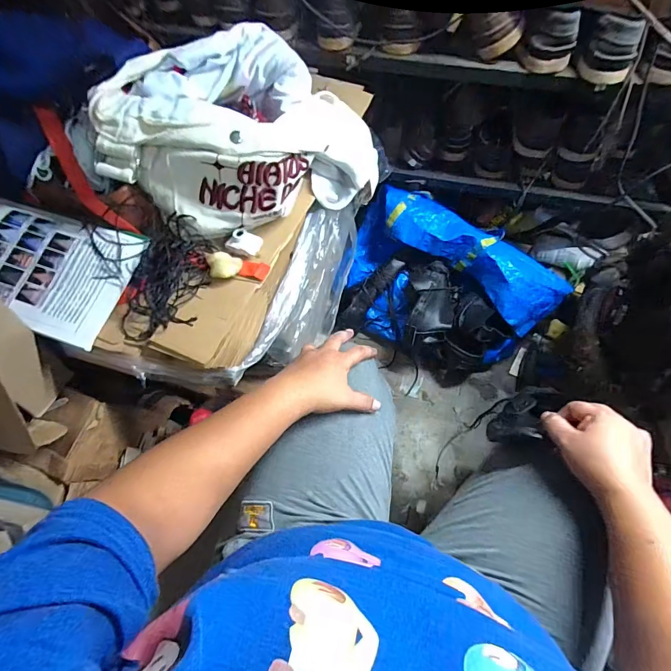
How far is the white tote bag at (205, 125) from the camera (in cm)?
47.9
